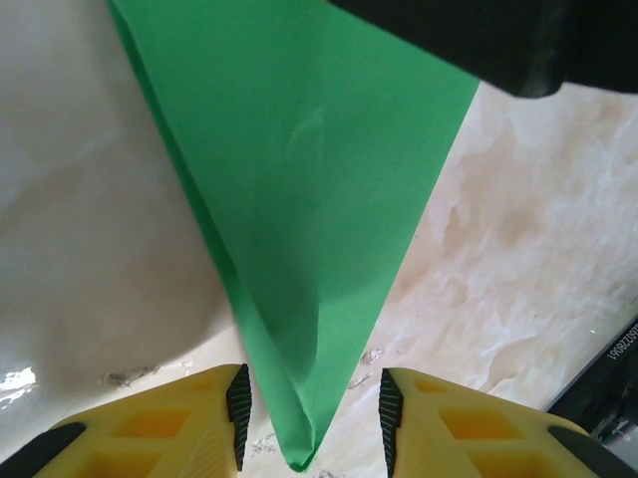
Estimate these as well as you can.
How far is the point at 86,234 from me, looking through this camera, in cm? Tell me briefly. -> Around 8.2 cm.
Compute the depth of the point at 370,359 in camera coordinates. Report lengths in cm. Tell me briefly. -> Looks like 14.3 cm.
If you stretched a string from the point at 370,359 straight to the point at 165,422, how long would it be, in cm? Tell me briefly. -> About 8.7 cm.
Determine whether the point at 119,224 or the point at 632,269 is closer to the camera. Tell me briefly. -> I'd say the point at 119,224.
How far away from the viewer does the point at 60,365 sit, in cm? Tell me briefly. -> Looks like 8.8 cm.
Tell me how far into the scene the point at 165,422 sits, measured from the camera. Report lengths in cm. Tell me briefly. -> Roughly 7.2 cm from the viewpoint.
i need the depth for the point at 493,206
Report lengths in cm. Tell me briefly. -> 15.2 cm or so.
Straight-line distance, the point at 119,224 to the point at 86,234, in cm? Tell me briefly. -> Approximately 0.7 cm.
